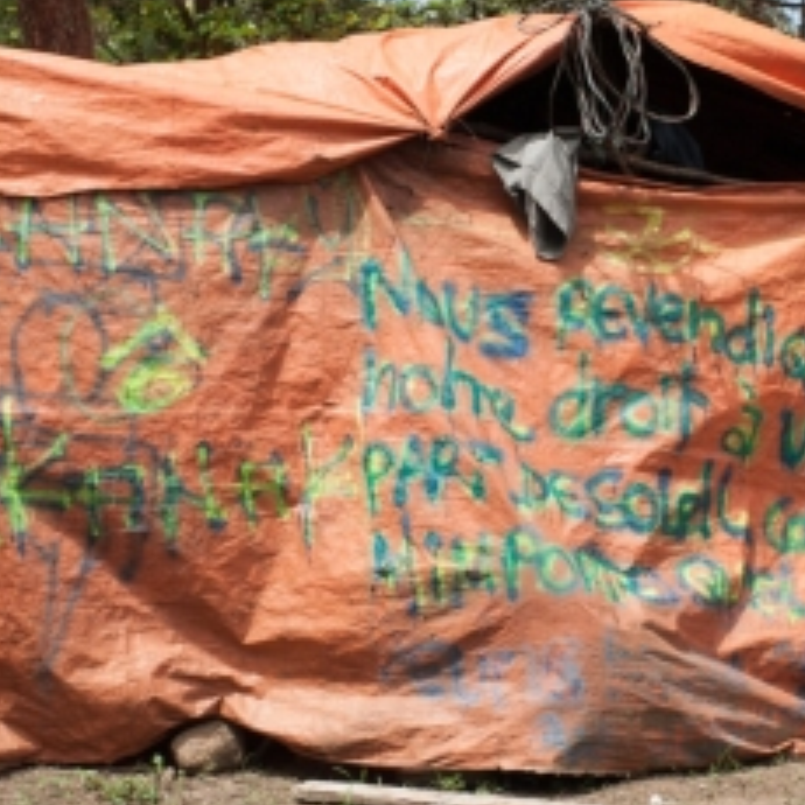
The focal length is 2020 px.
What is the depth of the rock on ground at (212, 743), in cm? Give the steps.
Opposite edges: (167, 748), (248, 748)
Real span ≈ 24.9 cm
Apparent span = 248 - 167 = 81 px
Depth = focal length · real span / apparent span = 2020 · 24.9 / 81 = 621.0 cm
